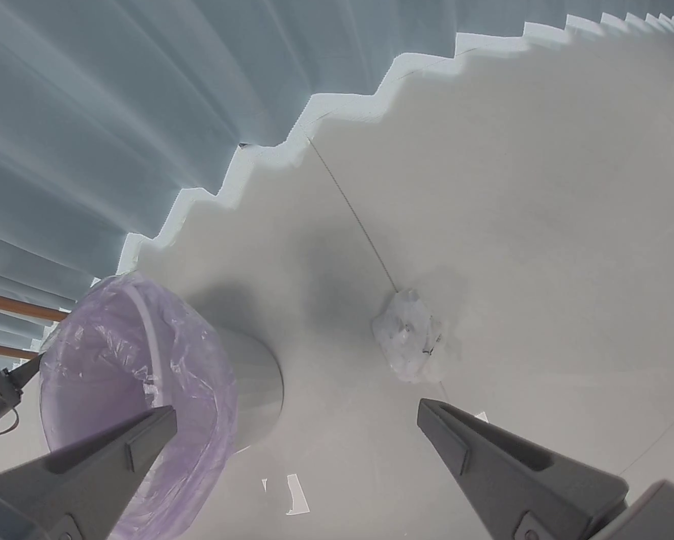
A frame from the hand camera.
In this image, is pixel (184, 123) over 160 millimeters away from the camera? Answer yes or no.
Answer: Yes
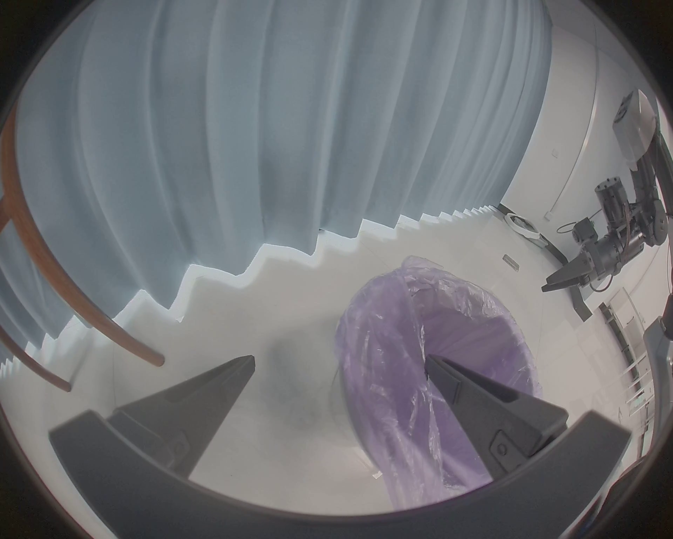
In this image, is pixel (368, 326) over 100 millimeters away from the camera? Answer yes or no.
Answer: Yes
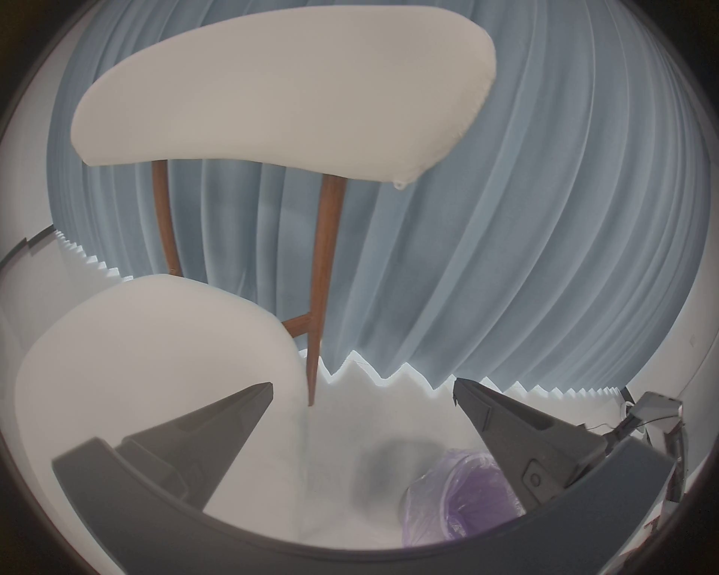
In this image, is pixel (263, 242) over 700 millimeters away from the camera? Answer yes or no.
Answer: No
